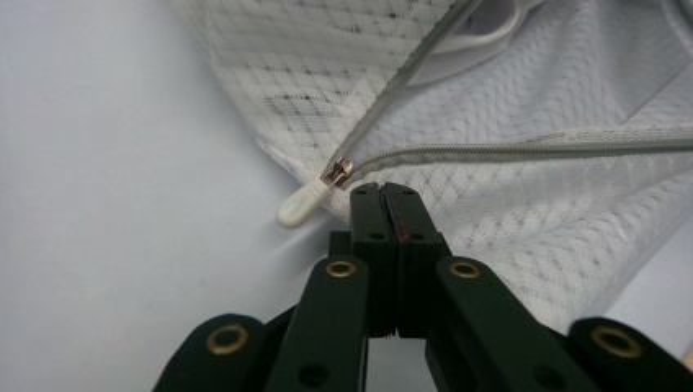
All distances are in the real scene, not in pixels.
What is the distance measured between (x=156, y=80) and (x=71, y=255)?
0.304 ft

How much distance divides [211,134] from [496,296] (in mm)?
134

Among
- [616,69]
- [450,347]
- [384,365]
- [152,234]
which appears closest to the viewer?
[450,347]

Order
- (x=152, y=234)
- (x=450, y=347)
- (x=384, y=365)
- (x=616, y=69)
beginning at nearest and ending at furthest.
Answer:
(x=450, y=347) → (x=384, y=365) → (x=152, y=234) → (x=616, y=69)

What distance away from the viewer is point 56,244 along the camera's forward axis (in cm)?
12.9

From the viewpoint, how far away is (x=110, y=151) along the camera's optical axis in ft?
0.50

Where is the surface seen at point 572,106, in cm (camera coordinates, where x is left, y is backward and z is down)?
(-10.0, -15.3, -3.9)

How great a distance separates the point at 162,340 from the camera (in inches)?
4.38

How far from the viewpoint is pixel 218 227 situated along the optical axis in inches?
5.18

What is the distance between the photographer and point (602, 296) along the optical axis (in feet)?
0.35

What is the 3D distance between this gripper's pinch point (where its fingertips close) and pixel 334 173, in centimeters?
2.0

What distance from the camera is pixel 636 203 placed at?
13.0 cm

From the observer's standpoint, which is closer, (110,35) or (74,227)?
(74,227)

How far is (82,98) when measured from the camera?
0.557ft

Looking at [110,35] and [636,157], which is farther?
[110,35]

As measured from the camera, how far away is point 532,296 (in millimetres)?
99

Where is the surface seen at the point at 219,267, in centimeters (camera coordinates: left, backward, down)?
(4.4, -12.4, 2.5)

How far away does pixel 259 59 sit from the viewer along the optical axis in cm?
11.6

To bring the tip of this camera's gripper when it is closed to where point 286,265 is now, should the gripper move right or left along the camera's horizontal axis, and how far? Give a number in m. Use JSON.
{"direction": "left", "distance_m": 0.031}

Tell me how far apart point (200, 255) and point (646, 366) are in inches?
4.78

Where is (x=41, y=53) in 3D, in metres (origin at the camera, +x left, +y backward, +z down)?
(0.163, -0.188, -0.076)

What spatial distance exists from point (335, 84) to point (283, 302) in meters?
0.08

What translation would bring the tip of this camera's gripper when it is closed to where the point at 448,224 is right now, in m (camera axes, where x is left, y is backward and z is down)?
(-0.023, -0.001, 0.003)

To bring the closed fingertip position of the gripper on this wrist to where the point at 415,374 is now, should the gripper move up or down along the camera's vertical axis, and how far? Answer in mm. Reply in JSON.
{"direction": "down", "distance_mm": 48}

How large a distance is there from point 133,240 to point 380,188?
0.308 feet

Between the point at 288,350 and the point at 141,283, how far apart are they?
93 millimetres

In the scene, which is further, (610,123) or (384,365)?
(610,123)
